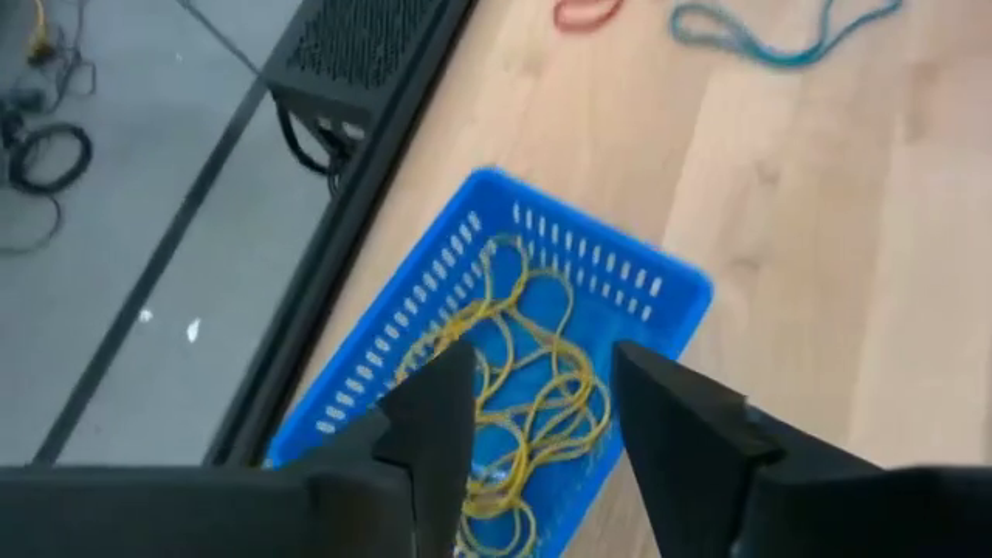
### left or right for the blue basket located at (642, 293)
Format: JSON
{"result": "right"}

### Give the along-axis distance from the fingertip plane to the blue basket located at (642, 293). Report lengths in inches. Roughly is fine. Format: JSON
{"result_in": 4}

